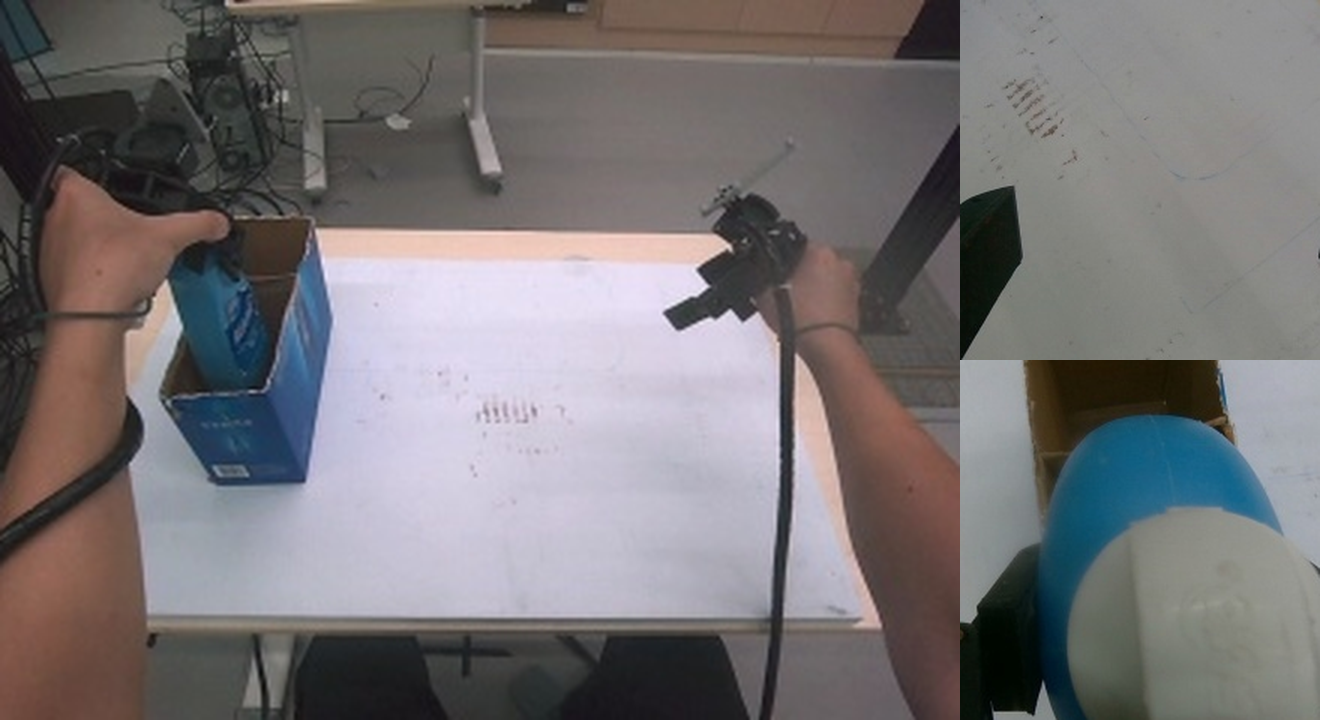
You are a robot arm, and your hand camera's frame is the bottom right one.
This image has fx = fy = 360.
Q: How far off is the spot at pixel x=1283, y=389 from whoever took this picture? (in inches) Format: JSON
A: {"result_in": 14.0}
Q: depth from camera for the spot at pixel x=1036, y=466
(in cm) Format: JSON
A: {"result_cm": 17.4}
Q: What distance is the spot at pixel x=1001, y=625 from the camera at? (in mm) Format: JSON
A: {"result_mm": 70}
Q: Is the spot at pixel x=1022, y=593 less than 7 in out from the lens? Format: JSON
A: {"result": true}
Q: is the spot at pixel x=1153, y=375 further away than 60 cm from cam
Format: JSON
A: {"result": false}
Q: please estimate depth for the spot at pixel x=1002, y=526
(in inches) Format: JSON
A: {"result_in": 13.0}
